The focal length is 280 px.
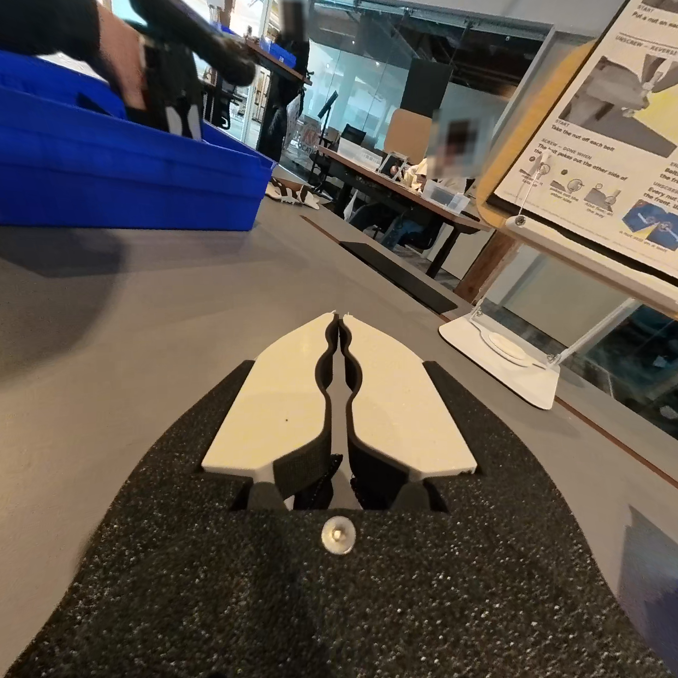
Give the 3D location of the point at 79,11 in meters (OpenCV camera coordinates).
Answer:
(-0.236, -0.299, 0.259)

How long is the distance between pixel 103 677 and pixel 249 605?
0.018 meters

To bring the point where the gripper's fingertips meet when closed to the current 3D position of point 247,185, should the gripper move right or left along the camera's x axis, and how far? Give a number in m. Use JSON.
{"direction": "left", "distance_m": 0.121}

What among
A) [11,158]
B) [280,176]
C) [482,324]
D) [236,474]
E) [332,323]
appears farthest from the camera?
[280,176]

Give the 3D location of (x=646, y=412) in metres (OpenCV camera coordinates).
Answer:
(2.534, 0.605, 2.348)

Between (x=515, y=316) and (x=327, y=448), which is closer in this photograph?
(x=327, y=448)

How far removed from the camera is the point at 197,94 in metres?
0.362

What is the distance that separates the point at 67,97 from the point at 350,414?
53.1 centimetres

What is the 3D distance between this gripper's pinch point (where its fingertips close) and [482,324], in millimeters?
434

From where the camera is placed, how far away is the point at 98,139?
0.239m

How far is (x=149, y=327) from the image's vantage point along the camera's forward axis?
213mm

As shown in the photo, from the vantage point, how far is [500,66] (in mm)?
3161

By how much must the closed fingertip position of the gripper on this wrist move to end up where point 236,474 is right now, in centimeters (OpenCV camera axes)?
(-2.2, 4.0, -8.1)

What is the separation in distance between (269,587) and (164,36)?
1.519 ft

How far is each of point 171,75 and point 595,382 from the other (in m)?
3.476

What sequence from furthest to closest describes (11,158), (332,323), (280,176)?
(280,176)
(11,158)
(332,323)

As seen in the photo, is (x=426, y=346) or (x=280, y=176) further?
(x=280, y=176)

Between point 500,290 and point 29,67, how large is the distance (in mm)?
3863

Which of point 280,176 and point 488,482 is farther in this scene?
point 280,176

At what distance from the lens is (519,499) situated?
0.188 feet

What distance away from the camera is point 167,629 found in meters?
0.039

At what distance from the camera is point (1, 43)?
24.0 centimetres

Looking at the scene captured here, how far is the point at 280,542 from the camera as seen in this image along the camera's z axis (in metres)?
0.047

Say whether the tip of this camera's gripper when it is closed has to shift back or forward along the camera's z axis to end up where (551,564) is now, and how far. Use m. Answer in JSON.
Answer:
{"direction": "back", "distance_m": 0.095}

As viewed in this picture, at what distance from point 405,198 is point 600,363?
299.9 centimetres

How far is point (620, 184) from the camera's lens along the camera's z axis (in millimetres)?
336

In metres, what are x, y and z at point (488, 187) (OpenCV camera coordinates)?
(0.208, -0.210, 0.395)
